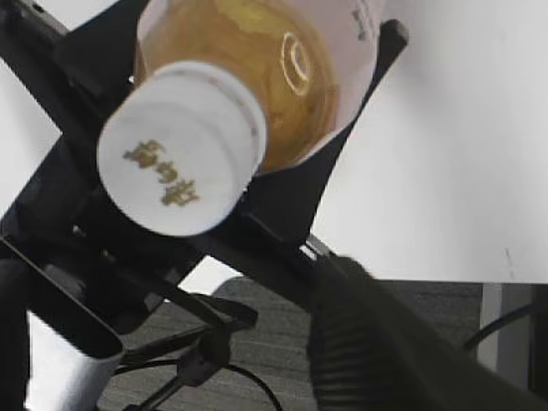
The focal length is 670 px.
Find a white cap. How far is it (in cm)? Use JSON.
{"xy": [181, 149], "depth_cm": 13.9}
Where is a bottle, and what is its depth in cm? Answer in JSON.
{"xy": [260, 29], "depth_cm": 16.8}
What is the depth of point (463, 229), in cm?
33.9
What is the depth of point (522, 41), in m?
0.283
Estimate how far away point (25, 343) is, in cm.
11.6
